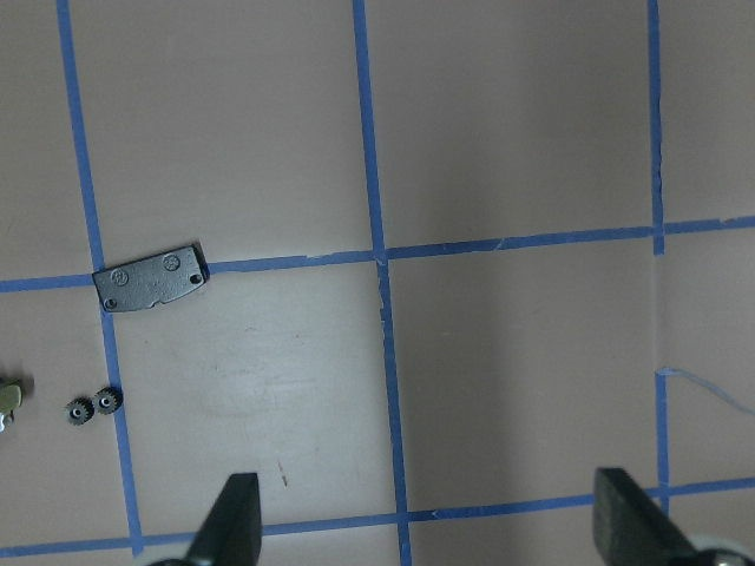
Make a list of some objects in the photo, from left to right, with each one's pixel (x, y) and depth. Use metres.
- small black gear: [79, 410]; 0.473 m
- small black gear: [109, 400]; 0.468 m
- dark gray metal plate: [165, 277]; 0.460 m

